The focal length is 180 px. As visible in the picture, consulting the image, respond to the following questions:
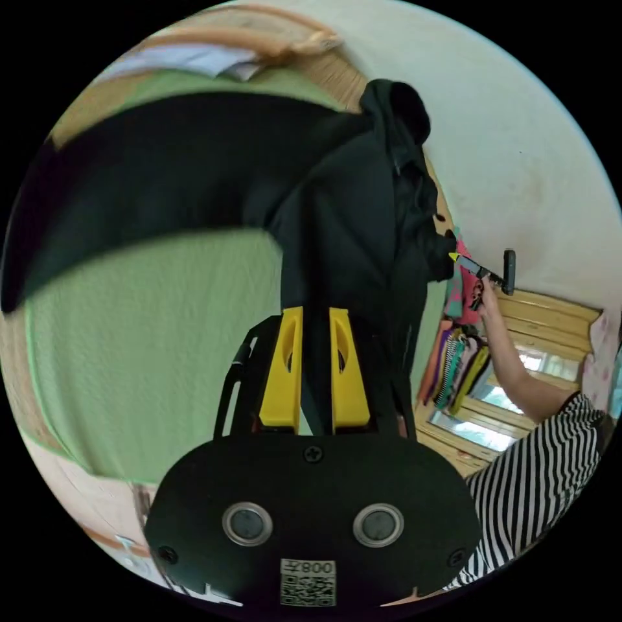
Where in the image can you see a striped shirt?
[538, 472]

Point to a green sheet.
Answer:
(149, 337)

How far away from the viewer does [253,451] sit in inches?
1.82

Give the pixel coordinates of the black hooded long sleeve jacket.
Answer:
[350,220]

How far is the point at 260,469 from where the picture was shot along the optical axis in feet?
0.136

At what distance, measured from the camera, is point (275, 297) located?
24.9 cm

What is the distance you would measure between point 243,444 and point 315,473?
2.5cm

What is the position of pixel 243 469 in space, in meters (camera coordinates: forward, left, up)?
(0.041, 0.021, -0.046)

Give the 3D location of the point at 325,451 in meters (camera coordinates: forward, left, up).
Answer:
(0.047, -0.004, -0.041)

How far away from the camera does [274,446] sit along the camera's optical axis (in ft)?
0.157

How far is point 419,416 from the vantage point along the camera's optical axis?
133.1 centimetres

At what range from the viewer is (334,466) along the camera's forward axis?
43mm

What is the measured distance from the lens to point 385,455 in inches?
1.75

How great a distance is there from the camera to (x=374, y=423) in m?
0.061
